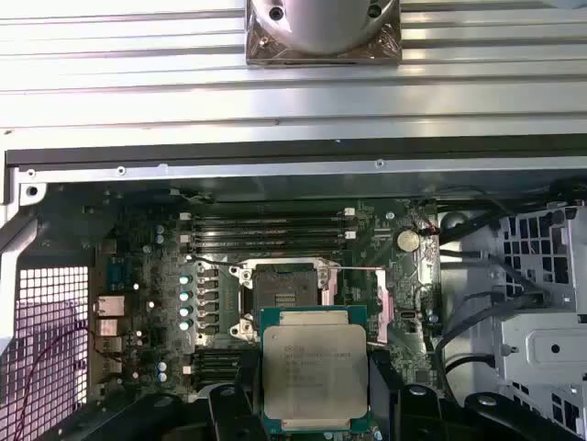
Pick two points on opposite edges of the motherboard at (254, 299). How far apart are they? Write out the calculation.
Actual size ≈ 30.2 cm
Edges: (97, 299), (440, 299)
Size in pixels = 440 − 97 = 343 px
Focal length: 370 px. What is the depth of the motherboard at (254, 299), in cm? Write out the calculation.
Distance from the camera = focal length × actual size ÷ size in pixels = 370 × 30.2 ÷ 343 = 32.6 cm
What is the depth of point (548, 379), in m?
0.245
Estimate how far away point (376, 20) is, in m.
0.347
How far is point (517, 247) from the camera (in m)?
0.317
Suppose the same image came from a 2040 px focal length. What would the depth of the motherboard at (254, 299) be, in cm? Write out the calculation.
Distance from the camera = focal length × actual size ÷ size in pixels = 2040 × 30.2 ÷ 343 = 179.6 cm
